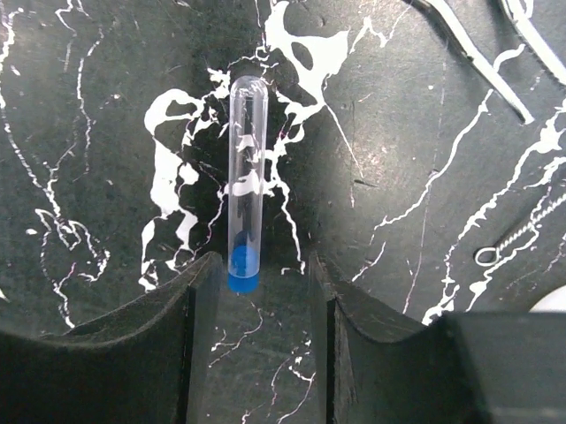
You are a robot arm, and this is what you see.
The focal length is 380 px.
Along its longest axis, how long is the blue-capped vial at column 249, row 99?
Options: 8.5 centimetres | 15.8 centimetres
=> 8.5 centimetres
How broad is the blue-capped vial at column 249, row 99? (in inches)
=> 0.5 inches
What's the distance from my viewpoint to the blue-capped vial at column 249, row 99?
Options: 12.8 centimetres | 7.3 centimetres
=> 12.8 centimetres
